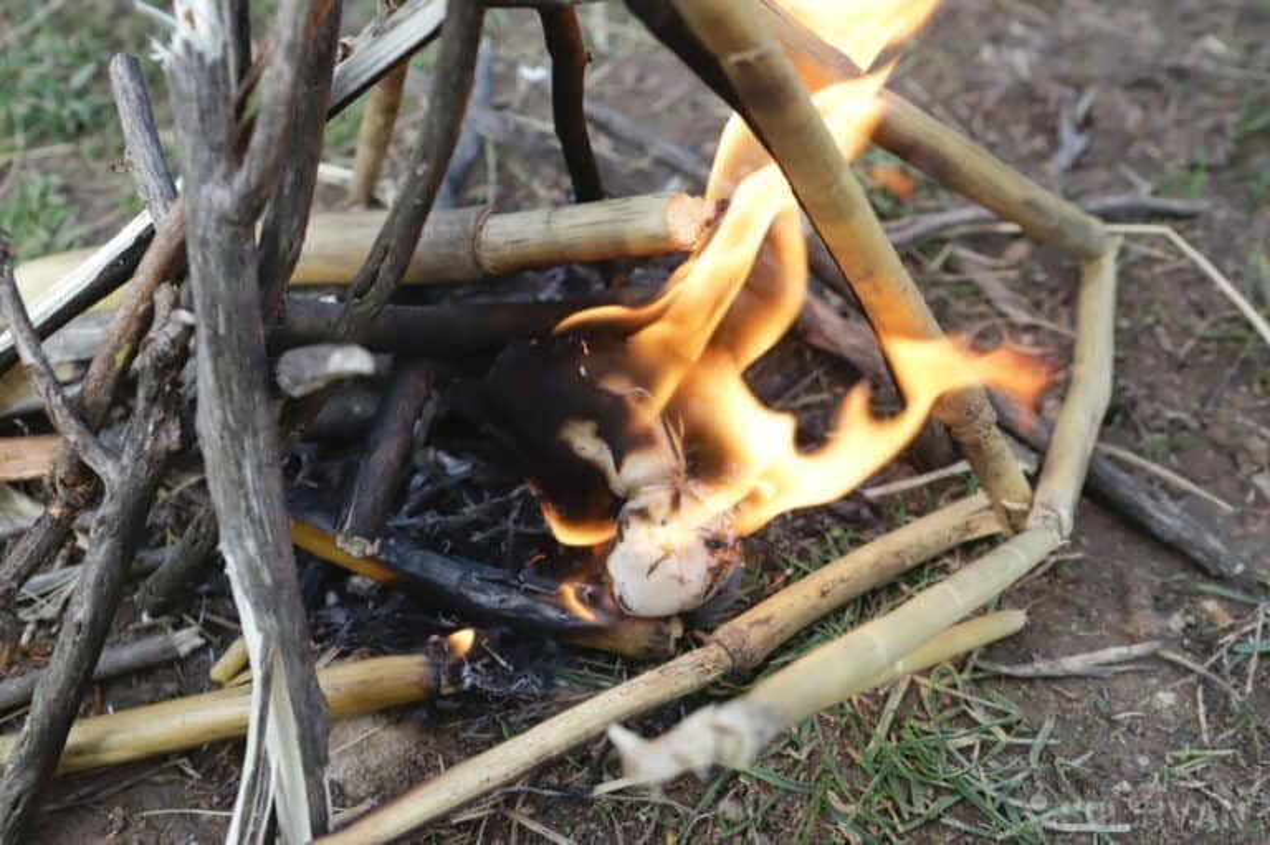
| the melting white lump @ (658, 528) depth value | 74.9 cm |
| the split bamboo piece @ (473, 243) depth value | 77.9 cm |
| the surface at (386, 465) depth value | 75.7 cm |
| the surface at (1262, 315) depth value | 94.2 cm |
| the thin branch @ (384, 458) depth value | 75.9 cm |
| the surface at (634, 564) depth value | 74.3 cm |
